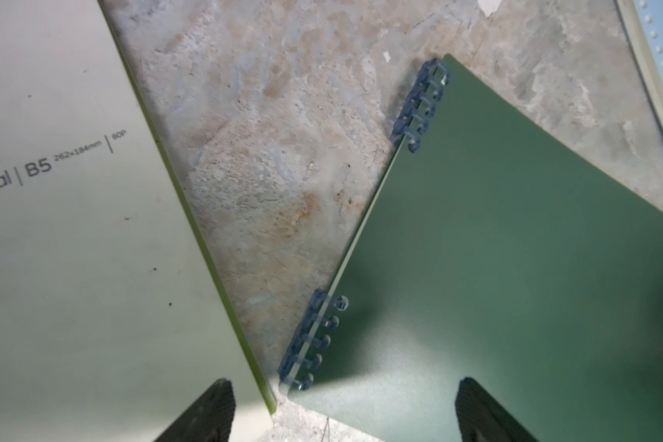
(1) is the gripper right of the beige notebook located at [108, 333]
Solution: Yes
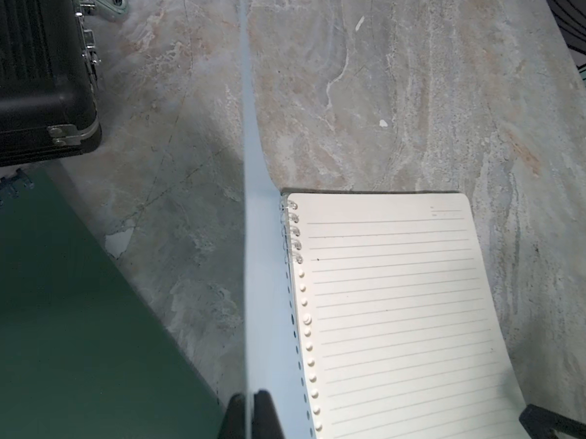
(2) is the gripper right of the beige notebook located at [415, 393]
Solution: No
